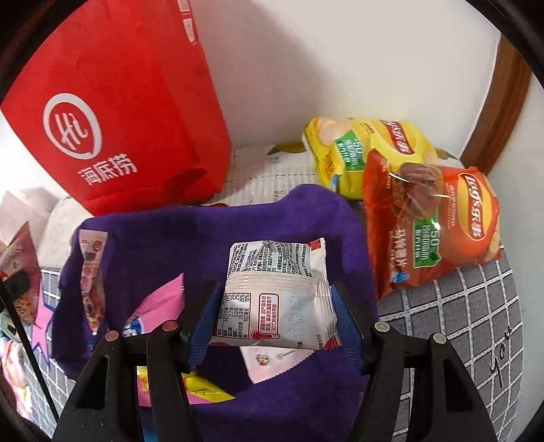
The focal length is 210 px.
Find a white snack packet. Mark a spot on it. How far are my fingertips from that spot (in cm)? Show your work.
Where the fingertips would meet: pixel (277, 289), depth: about 12.9 cm
White snack packet: pixel (276, 298), depth: about 10.2 cm
Forward = object depth - fingertip depth = 10.2 - 12.9 = -2.7 cm
Right of the fingertips: about -0.1 cm
Down from the fingertips: about -0.3 cm
Straight-line distance = sqrt(forward^2 + right^2 + down^2) = sqrt((-2.7)^2 + (-0.1)^2 + (-0.3)^2) = 2.7 cm
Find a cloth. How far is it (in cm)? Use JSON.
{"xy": [316, 399], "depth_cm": 12.2}
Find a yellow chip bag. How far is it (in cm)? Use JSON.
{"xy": [340, 145], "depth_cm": 18.5}
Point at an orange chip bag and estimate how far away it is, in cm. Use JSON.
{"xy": [433, 218], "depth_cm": 13.5}
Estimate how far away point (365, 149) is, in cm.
18.2
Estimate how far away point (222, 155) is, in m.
0.24
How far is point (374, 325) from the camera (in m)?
0.07
